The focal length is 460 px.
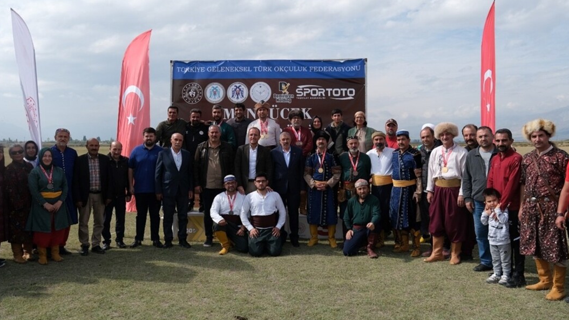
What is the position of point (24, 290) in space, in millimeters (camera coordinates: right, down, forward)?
(-2600, 1303, 4539)

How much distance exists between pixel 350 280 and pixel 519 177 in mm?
2057

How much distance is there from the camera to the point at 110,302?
420 cm

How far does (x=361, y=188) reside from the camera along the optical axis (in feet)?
20.3

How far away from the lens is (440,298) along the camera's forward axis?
14.4 feet

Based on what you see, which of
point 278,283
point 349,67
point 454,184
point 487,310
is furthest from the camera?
point 349,67

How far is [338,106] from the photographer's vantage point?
8543 millimetres

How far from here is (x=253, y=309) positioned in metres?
4.04

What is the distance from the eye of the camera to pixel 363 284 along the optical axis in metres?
4.80

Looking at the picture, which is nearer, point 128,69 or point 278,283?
point 278,283

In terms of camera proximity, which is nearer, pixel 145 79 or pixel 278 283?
pixel 278 283

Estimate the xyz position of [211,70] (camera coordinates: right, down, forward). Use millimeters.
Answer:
(-1362, -1670, 8524)

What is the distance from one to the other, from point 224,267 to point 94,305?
1.68 m

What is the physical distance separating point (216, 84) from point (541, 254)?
5.96m

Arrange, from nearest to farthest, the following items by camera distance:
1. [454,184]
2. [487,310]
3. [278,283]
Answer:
1. [487,310]
2. [278,283]
3. [454,184]

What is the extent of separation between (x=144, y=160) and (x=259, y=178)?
1.68 m

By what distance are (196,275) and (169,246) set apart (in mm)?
1529

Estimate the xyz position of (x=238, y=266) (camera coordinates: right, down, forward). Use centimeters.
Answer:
(-55, 128, 551)

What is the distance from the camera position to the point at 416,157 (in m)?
6.29

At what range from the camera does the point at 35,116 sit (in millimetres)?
7635

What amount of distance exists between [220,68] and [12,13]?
3.68 meters

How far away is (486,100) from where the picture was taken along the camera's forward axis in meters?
6.71
